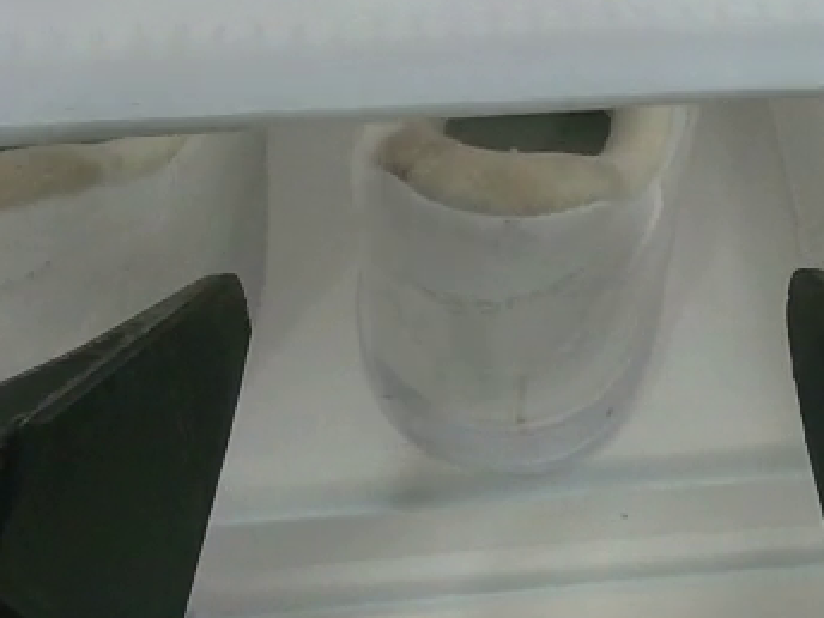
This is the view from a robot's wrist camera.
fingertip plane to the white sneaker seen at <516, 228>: 1.0 centimeters.
